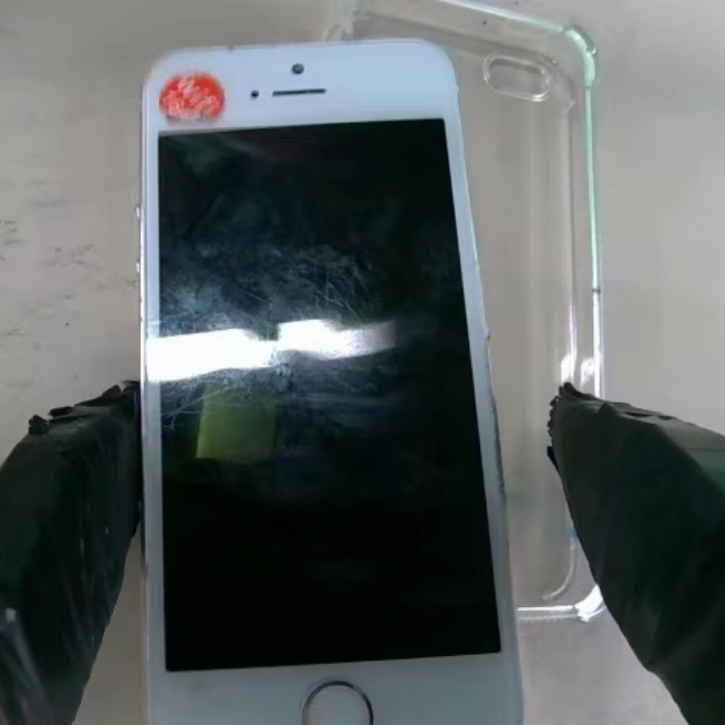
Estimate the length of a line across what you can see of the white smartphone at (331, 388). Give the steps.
True size ≈ 5.3 cm
Edges: (143, 392), (490, 386)
Apparent size = √((490 - 143)² + (392 - 386)²) = 347 px
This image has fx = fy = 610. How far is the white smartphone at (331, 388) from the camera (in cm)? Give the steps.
Distance = focal length × true size / apparent size = 610 × 5.3 / 347 = 9.3 cm
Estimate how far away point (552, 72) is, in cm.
12.8
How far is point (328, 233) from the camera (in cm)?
9.7
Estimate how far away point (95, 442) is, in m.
0.08
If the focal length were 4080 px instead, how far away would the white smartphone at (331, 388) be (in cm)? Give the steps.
Distance = focal length × true size / apparent size = 4080 × 5.3 / 347 = 62.3 cm
